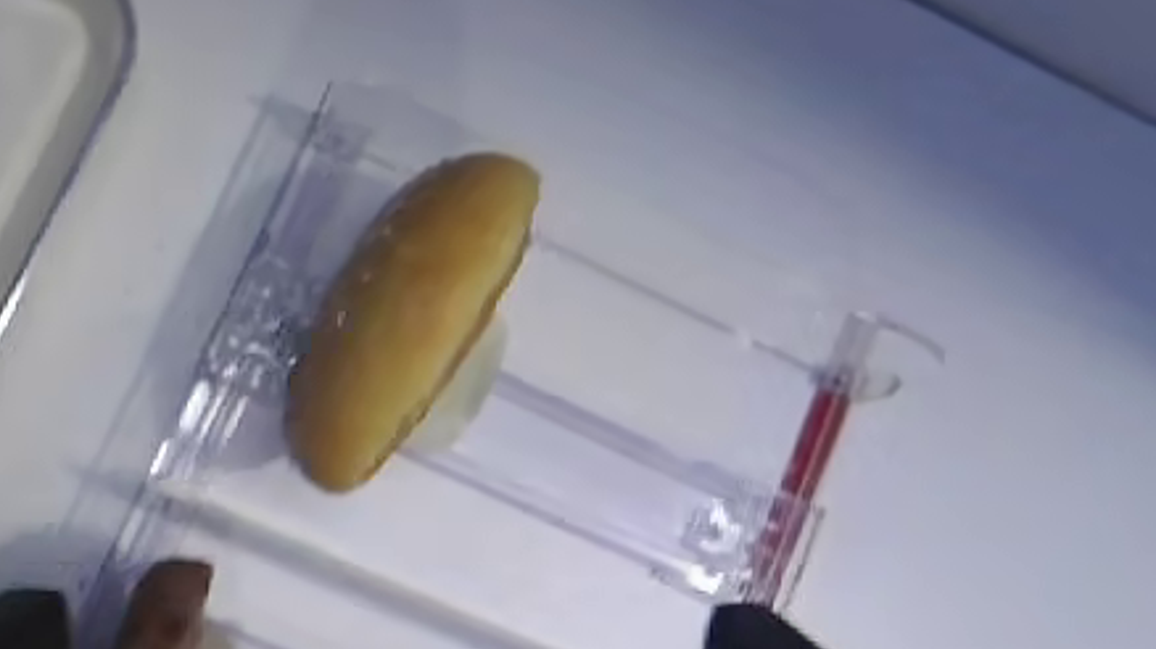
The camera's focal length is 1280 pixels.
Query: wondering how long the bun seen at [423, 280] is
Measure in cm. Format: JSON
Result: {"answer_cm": 8.6}
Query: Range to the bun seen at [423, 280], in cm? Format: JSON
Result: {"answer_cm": 28.2}
